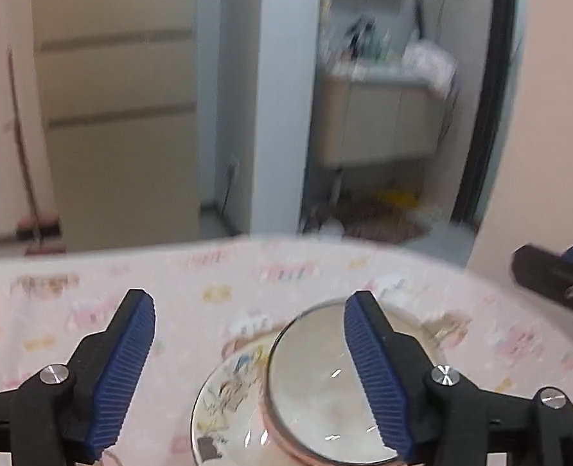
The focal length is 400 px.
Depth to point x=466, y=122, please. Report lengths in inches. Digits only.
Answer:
76.4
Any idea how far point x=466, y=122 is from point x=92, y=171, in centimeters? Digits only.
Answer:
184.2
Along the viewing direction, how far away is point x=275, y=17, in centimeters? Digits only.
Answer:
125.9
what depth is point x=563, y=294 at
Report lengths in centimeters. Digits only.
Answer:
13.5
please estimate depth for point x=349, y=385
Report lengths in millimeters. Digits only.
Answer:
258
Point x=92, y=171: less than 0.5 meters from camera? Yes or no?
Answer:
no
